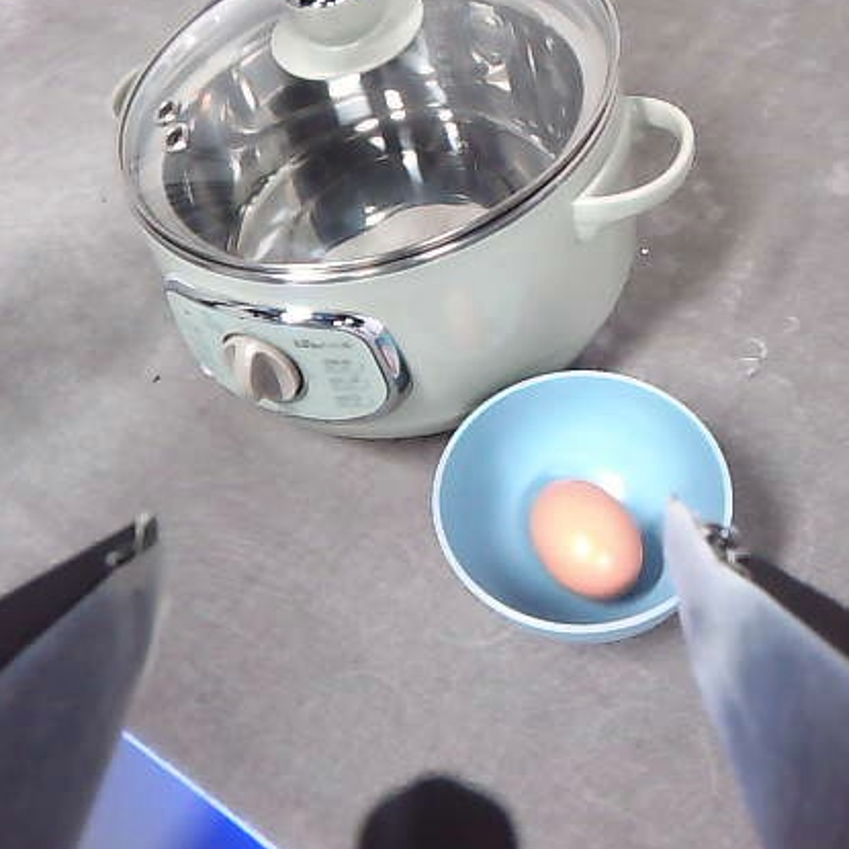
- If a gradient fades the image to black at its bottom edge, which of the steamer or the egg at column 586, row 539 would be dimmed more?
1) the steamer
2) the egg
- 2
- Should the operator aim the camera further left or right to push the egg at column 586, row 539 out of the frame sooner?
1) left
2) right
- 1
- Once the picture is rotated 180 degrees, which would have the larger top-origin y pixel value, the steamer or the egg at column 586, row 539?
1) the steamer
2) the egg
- 1
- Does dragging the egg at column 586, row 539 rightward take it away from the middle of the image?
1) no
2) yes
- 2
